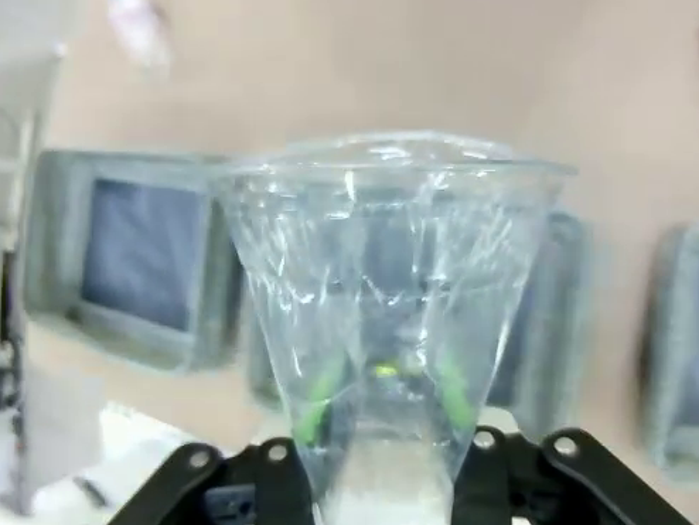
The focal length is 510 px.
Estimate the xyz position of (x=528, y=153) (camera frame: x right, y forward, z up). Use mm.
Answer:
(166, 454, 101)

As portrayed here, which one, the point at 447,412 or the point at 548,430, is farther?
the point at 548,430

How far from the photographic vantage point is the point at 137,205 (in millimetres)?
592

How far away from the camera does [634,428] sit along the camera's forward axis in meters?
0.423

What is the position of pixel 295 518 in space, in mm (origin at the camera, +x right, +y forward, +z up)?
(-11, 89, -48)

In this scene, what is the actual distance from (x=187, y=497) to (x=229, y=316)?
44.9 centimetres

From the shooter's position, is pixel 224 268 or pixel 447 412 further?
pixel 224 268

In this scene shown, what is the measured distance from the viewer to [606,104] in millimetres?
428

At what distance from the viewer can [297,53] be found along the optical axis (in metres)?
0.527

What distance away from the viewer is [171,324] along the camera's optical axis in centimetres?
57.9

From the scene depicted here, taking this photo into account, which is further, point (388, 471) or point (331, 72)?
point (331, 72)

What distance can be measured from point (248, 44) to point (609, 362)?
19.96 inches

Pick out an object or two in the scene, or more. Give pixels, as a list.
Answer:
- clear plastic cup [382, 270]

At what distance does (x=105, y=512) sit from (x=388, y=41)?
671 mm

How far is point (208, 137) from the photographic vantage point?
0.564 metres

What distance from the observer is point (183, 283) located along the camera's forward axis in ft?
1.875

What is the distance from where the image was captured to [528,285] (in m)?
0.452

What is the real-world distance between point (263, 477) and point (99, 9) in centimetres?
75.6
